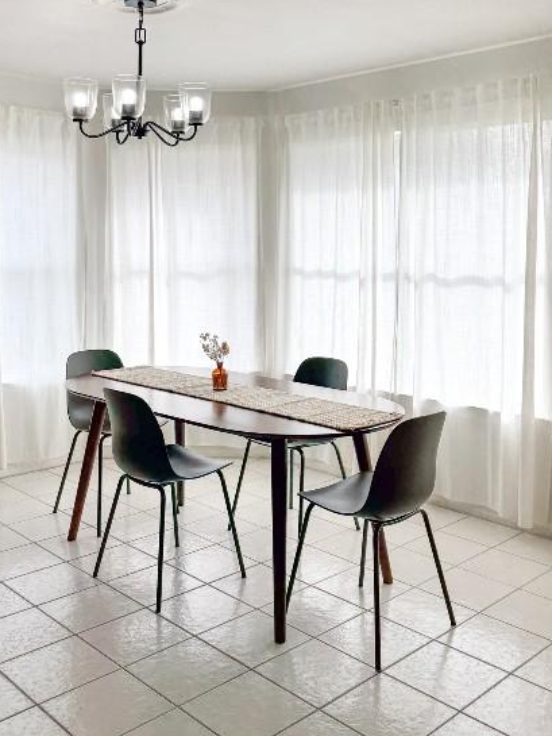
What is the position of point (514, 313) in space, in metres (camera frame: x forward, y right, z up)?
(4.15, 1.20, 0.27)

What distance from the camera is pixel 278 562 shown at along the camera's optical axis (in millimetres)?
3032

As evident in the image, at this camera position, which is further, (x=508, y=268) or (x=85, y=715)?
(x=508, y=268)

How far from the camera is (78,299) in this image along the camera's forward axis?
5.24 m

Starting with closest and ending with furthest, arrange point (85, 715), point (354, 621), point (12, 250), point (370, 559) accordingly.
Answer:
point (85, 715)
point (354, 621)
point (370, 559)
point (12, 250)

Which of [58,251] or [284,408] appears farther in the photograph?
[58,251]

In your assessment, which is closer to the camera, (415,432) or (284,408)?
(415,432)

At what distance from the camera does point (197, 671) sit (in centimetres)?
283

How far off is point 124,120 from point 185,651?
6.68 ft

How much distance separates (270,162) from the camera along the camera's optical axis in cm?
538

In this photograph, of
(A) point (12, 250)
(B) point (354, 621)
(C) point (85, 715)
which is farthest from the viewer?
(A) point (12, 250)

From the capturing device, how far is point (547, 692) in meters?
2.72

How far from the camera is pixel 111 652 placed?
2.95 metres

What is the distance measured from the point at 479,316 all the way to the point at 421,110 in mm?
1174

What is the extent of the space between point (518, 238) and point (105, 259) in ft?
8.61

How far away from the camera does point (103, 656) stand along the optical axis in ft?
9.59

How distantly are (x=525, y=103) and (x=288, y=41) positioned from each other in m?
1.20

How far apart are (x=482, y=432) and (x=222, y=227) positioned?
2.18 metres

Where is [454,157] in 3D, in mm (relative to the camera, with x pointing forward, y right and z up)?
(4308, 935, 1106)

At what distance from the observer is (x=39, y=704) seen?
8.57 feet

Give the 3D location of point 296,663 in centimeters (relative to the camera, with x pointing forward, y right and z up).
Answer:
(290, 7, -104)

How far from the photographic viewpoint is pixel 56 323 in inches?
202

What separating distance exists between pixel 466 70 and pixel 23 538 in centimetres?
332
